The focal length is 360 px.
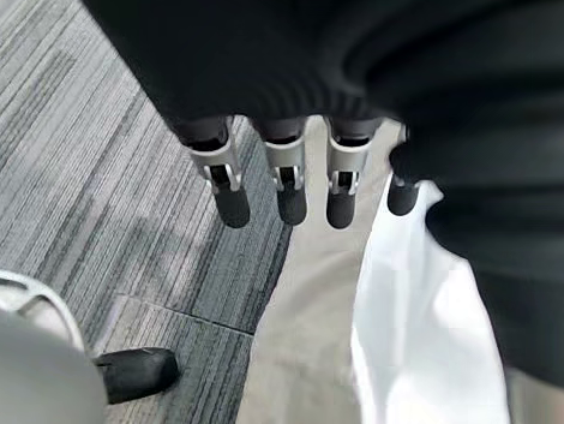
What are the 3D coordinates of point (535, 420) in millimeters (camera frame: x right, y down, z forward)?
(49, 40, 63)

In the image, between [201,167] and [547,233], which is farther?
[201,167]

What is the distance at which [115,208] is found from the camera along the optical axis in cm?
54.6

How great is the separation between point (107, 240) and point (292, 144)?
1.501ft

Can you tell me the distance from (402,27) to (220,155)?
0.089 metres

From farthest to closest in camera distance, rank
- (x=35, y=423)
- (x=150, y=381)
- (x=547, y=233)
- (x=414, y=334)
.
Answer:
(x=150, y=381)
(x=414, y=334)
(x=35, y=423)
(x=547, y=233)

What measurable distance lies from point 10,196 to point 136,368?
11.20 inches

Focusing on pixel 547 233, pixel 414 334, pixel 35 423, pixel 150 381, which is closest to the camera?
pixel 547 233

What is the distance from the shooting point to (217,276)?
556 millimetres

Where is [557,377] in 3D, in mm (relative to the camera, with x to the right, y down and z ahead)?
(48, 29, 58)

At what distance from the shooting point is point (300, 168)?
0.534 ft

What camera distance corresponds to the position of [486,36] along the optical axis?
48 mm

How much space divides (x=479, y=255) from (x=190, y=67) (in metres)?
0.066

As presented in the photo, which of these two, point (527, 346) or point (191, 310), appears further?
point (191, 310)

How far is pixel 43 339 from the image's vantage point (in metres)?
0.139

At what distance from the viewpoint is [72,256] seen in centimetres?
50.8

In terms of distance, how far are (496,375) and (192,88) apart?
224mm

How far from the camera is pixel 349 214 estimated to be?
0.569 ft

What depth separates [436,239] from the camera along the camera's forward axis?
6.6cm

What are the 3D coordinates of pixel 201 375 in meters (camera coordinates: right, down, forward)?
(-0.114, 0.230, 0.502)

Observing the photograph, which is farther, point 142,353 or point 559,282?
point 142,353

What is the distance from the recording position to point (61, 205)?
0.525 m

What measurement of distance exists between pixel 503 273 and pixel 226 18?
0.063 meters
